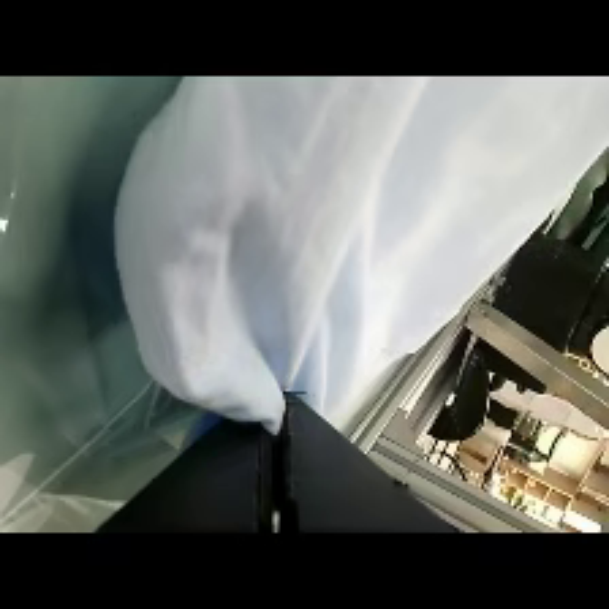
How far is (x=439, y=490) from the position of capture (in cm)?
38.5

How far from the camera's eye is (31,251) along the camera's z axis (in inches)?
4.83

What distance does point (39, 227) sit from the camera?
4.80 inches

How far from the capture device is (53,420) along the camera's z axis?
14.8 cm

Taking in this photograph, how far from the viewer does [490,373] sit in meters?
0.642

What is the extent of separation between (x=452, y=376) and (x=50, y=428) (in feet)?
1.753

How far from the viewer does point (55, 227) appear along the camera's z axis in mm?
125

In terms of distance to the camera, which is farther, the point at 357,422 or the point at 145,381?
the point at 357,422

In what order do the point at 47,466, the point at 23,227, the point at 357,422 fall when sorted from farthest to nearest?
the point at 357,422, the point at 47,466, the point at 23,227

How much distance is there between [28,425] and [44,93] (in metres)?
0.071

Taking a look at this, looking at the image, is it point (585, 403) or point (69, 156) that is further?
point (585, 403)

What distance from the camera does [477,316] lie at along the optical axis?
52.3 centimetres

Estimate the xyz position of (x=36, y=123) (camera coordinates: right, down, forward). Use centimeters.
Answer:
(-4.3, -3.3, 11.3)

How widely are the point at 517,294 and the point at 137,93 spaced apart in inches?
19.82

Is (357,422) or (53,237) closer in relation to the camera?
(53,237)

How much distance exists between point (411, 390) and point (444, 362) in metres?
0.173

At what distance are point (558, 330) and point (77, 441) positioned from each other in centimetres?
48.6

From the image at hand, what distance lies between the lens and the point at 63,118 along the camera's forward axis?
0.384 feet

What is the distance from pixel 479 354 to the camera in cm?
61.9

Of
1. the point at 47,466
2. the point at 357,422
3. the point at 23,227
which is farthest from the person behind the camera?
the point at 357,422

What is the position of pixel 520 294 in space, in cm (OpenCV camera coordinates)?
(20.7, -1.8, 57.1)

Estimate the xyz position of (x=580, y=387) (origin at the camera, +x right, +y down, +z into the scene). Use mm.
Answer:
(215, 52, 473)
